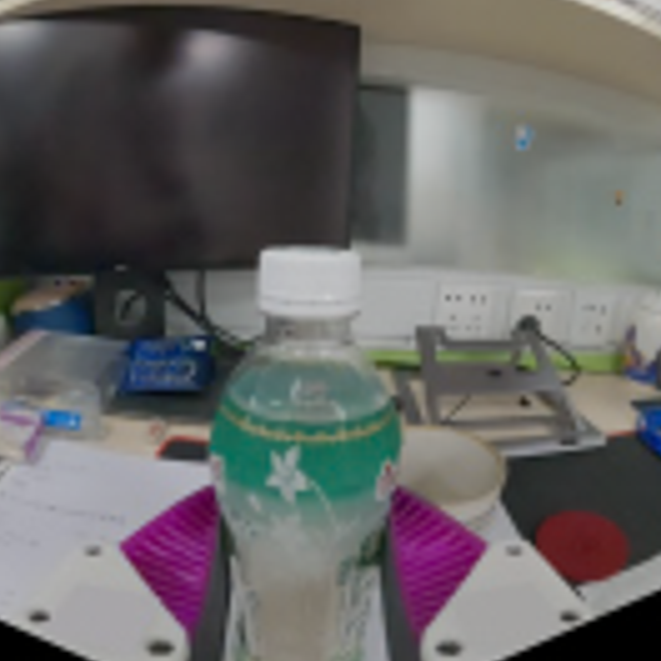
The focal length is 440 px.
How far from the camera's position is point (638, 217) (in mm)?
594

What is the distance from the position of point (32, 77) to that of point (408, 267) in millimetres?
552

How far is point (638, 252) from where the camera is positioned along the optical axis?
612 mm

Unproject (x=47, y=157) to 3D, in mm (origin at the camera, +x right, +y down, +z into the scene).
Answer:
(-314, -192, 386)

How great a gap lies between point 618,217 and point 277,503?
0.737 metres

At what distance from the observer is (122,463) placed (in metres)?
0.351

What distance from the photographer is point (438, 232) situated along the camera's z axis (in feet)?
2.001

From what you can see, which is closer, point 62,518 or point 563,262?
point 62,518

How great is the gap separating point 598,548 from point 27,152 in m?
0.674

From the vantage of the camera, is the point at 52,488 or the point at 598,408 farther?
the point at 598,408

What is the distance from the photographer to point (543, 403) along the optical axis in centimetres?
52.8

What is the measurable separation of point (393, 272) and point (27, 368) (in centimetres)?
47.4

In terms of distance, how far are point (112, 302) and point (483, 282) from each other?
1.667 ft

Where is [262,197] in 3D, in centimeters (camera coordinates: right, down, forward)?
(-7.7, -15.3, 48.6)

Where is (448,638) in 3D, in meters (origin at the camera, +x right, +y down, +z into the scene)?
(0.024, 0.061, 0.068)

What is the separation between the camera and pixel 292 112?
0.463 m

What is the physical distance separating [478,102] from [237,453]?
0.622m

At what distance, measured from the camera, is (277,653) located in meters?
0.124

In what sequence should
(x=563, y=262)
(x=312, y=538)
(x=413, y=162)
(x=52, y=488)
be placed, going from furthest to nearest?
(x=563, y=262)
(x=413, y=162)
(x=52, y=488)
(x=312, y=538)

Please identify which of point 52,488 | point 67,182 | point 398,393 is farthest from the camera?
point 398,393

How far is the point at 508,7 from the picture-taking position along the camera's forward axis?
0.342m

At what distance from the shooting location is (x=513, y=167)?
578 mm
